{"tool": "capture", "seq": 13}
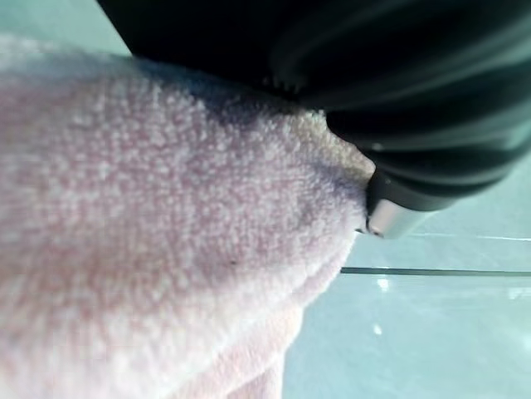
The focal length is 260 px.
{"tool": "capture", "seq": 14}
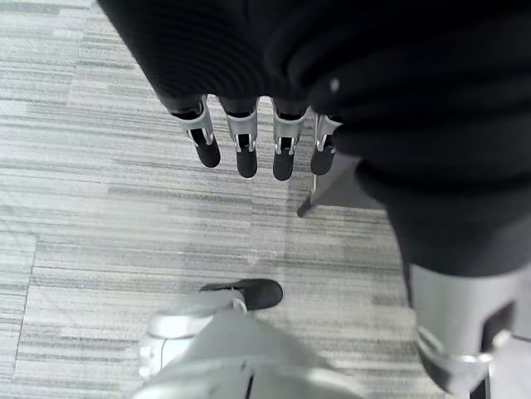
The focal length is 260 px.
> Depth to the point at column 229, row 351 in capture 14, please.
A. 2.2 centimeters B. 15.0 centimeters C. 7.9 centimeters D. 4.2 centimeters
B
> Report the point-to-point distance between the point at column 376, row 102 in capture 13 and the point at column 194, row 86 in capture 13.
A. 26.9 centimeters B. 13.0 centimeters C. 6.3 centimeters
C
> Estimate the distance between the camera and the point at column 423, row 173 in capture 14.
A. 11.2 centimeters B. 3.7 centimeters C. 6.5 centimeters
C
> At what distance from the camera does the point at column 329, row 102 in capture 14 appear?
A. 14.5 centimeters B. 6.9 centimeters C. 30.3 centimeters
B
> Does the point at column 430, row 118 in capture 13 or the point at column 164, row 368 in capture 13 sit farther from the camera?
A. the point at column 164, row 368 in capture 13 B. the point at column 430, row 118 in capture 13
A
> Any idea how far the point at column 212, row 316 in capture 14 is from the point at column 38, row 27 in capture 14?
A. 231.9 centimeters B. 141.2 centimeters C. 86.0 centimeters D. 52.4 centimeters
C
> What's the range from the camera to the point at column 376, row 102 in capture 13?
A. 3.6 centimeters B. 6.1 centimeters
B
